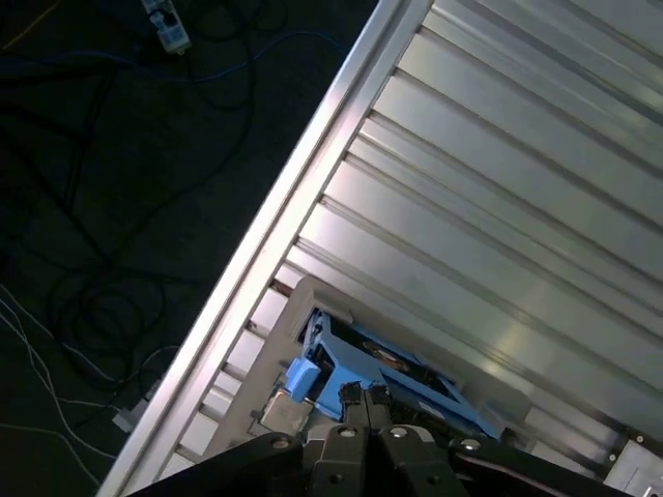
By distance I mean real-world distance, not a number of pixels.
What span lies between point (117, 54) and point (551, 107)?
1.13 meters

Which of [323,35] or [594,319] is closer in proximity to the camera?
[594,319]

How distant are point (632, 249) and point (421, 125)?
0.667 ft

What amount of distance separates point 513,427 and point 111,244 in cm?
112.5

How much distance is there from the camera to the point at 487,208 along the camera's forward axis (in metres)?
0.33

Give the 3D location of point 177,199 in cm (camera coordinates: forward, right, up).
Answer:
(112.6, -42.3, 15.0)

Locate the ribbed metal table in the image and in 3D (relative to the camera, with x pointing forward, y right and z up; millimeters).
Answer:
(518, 207), at (333, 153, 38)

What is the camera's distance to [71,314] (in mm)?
1141

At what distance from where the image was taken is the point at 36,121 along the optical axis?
0.96 m

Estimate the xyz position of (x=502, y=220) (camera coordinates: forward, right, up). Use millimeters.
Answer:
(333, 140, 27)

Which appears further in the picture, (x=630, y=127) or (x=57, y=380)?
(x=57, y=380)

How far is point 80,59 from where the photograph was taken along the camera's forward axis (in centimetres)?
107.4

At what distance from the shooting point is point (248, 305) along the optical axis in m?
0.33

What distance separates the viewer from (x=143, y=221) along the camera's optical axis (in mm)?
1126

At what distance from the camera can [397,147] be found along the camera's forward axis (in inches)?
13.01

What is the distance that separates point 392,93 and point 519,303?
0.658 feet

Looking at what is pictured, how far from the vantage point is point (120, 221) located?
112.5 centimetres

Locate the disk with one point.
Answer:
[390,358]

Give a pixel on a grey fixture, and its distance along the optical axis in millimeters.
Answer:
[285, 342], 327 millimeters

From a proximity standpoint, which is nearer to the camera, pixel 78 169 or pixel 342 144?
pixel 342 144
